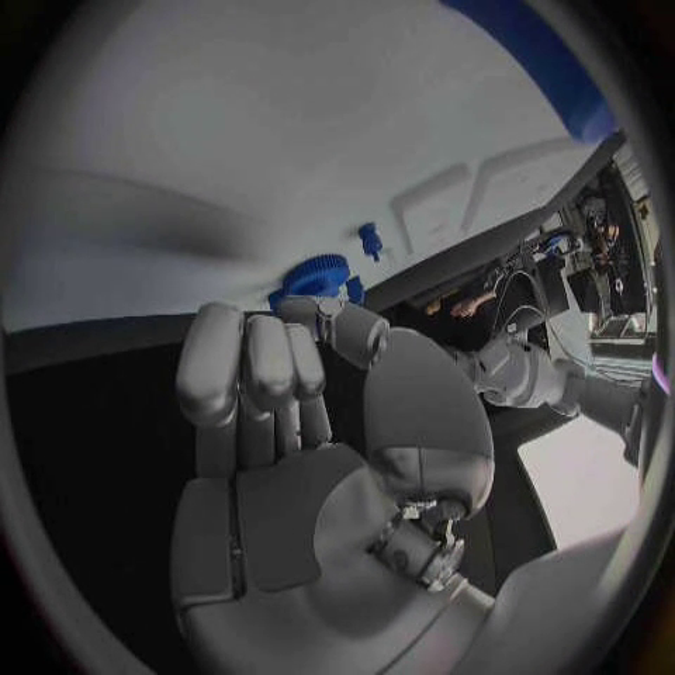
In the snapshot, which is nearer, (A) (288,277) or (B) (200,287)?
(B) (200,287)

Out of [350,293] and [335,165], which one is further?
[350,293]

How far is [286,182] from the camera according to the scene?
0.218ft

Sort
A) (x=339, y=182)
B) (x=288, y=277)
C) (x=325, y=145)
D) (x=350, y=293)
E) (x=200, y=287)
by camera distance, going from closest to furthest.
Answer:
(x=325, y=145), (x=339, y=182), (x=200, y=287), (x=288, y=277), (x=350, y=293)

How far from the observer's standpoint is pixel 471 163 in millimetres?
77

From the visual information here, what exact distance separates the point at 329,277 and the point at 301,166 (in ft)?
0.292

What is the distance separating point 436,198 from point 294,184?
9.0 centimetres

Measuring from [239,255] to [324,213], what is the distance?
53 mm

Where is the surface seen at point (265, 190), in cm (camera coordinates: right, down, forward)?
(-2.7, -4.8, 6.6)

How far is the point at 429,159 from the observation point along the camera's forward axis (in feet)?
0.242

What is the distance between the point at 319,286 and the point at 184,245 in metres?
0.100

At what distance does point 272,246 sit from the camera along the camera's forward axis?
0.109 meters

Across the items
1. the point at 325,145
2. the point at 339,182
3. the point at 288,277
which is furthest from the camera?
the point at 288,277

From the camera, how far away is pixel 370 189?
0.291 feet

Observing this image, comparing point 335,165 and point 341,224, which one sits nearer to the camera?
point 335,165

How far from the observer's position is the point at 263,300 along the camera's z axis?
178 millimetres

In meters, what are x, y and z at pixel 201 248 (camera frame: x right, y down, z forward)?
(-0.067, -0.037, 0.080)

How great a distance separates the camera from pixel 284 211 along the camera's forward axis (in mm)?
85

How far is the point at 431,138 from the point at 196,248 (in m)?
0.119

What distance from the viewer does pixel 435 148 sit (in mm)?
66

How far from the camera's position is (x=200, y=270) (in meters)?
0.095

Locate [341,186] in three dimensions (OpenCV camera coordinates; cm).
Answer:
(0.4, -5.9, 8.1)
